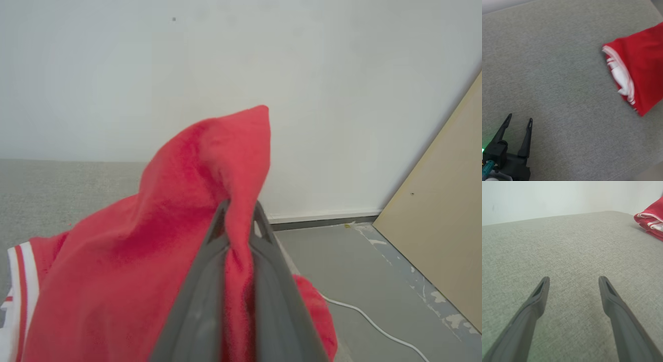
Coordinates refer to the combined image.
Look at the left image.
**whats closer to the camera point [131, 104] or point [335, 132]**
point [131, 104]

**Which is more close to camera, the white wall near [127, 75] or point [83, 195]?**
point [83, 195]

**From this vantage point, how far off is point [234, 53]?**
roughly 48.8 cm

